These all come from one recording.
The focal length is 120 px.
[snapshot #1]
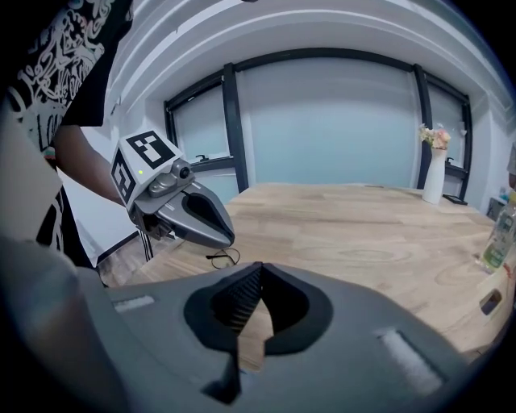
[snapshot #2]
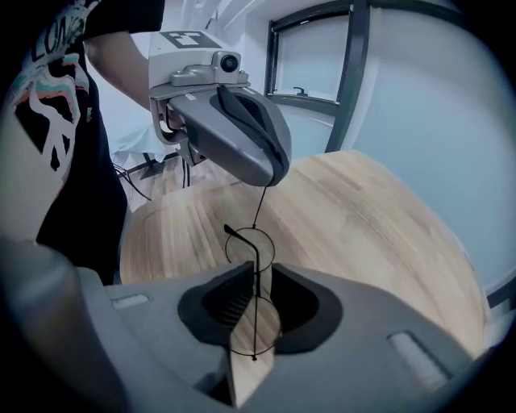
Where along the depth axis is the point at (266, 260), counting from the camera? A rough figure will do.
The depth of the point at (266, 260) is 13 centimeters.
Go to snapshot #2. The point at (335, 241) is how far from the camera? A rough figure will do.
The point at (335, 241) lies at roughly 14 centimeters from the camera.
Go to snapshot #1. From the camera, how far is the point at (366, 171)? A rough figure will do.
The picture puts the point at (366, 171) at a depth of 81 centimeters.
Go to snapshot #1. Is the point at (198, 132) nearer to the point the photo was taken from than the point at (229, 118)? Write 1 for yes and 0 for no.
0
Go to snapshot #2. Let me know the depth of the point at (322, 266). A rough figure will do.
The point at (322, 266) sits 12 centimeters from the camera.
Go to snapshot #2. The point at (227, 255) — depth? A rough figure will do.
The z-distance from the camera to the point at (227, 255) is 13 centimeters.
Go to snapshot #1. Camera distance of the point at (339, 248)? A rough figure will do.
The estimated depth of the point at (339, 248) from the camera is 20 centimeters.
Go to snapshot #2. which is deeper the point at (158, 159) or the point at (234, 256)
Of the point at (158, 159) and the point at (234, 256), the one sitting further away is the point at (158, 159).
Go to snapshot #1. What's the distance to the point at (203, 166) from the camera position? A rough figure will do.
Relative to the camera, the point at (203, 166) sits at a depth of 125 centimeters.
